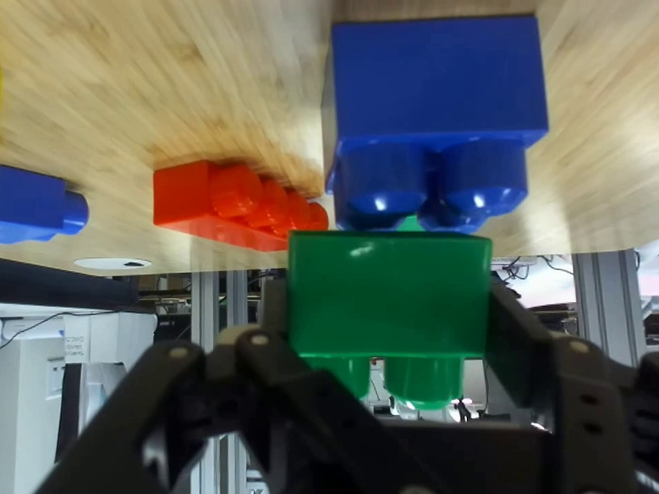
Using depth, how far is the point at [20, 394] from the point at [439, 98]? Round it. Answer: 156 centimeters
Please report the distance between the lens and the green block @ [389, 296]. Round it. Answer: 15 centimeters
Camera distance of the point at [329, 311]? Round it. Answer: 15 centimeters
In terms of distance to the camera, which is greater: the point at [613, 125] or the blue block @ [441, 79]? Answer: the point at [613, 125]
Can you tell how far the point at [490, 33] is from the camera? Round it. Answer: 16 centimeters
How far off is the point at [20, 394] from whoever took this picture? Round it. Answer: 135 centimeters
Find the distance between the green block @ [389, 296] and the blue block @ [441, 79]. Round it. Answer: 7 centimeters
